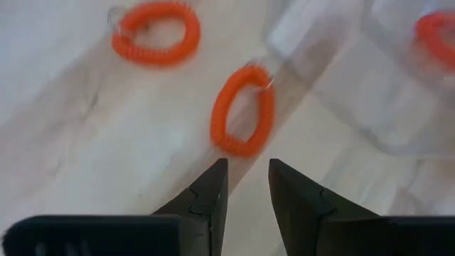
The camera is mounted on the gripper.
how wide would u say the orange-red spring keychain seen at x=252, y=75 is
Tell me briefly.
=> The width of the orange-red spring keychain seen at x=252, y=75 is 4.0 centimetres.
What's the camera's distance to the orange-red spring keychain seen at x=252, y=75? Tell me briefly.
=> The camera is separated from the orange-red spring keychain seen at x=252, y=75 by 15.8 centimetres.
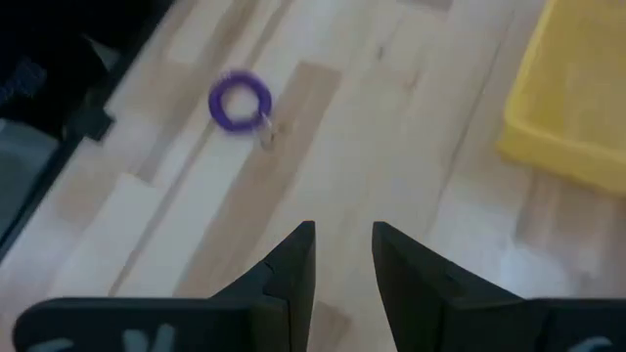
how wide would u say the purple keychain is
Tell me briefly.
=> The width of the purple keychain is 5.0 centimetres.
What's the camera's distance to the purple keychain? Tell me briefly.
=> The camera is separated from the purple keychain by 23.5 centimetres.
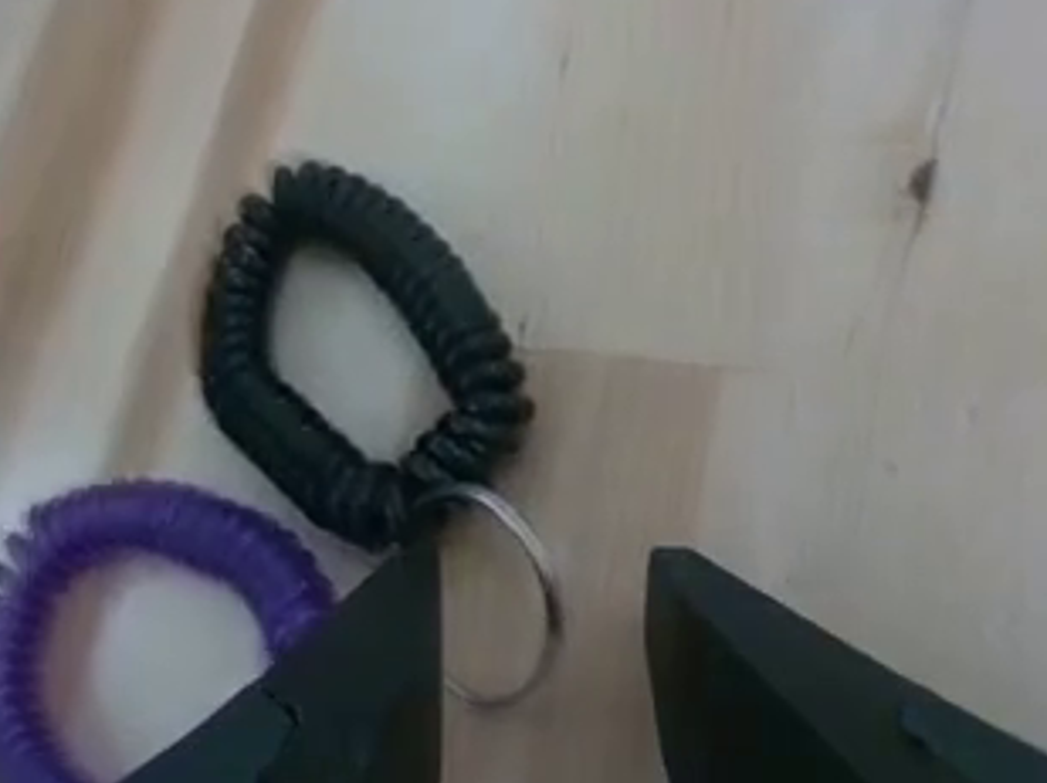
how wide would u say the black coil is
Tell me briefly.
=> The width of the black coil is 3.5 centimetres.
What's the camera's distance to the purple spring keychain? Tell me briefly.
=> The camera is separated from the purple spring keychain by 14.2 centimetres.
